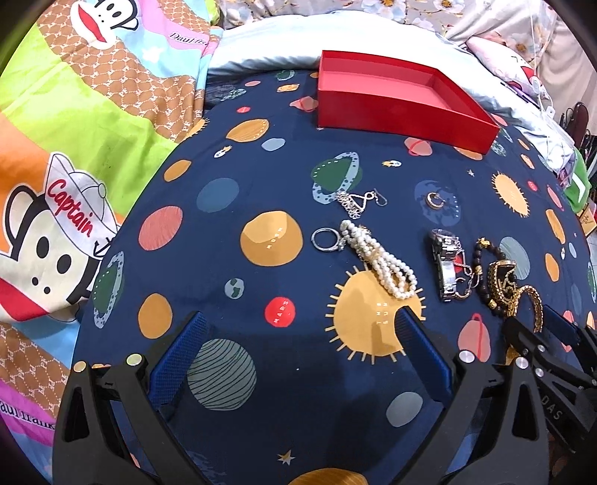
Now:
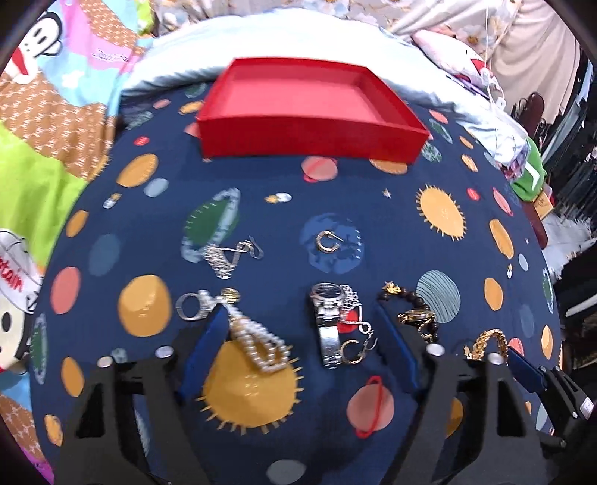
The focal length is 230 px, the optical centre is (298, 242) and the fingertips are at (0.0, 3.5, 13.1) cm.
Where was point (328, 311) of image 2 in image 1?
[449, 246]
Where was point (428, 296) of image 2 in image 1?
[508, 254]
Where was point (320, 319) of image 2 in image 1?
[443, 252]
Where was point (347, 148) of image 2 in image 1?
[436, 134]
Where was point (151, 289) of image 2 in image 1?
[281, 223]
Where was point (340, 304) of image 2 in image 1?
[455, 243]
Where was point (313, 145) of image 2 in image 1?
[411, 127]
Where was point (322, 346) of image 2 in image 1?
[441, 279]
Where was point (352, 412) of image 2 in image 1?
[461, 343]
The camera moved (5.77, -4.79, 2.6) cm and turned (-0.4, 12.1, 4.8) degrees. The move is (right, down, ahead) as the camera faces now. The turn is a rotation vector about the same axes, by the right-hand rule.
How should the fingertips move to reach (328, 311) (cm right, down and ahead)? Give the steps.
Same point in image 1: (449, 246)
Lens distortion: large, but it mostly cancels out here
With the camera's turn undone = (449, 246) rotated by (0.4, -12.1, -4.8) degrees = (387, 235)
Disparity in y = 235 - 311 = -76 px
Pixels from centre = 235 - 242 = -7 px
Depth = (focal length · move down - pixels from centre · move ahead) / disparity = (230 · (-4.79) - (-7) · 2.6) / (-76) = (-1101.7 - (-18.2)) / (-76) = -1083.5 / (-76) = 14.3 cm
Right of the camera = (x - centre x) · depth / focal length = (328 - 298) · 14.3 / 230 = 1.9 cm
Down from the camera = (y - centre y) · depth / focal length = (311 - 242) · 14.3 / 230 = 4.3 cm
From the fingertips = (right, down, depth) - fingertips = (1.9, 4.3, 14.3) - (0.0, 3.5, 13.1) = (1.9, 0.8, 1.2) cm
Would closing now pinch that exact spot? maybe
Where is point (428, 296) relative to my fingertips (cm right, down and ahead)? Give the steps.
Same point in image 1: (508, 254)
Lens distortion: too large to triangulate
Estimated depth ≈ 16.2 cm
Right of the camera ≈ 10.6 cm
Down from the camera ≈ 4.4 cm
From the fingertips = (right, down, depth) - fingertips = (10.6, 4.4, 16.2) - (0.0, 3.5, 13.1) = (10.6, 0.9, 3.1) cm
Would closing now pinch that exact spot? no
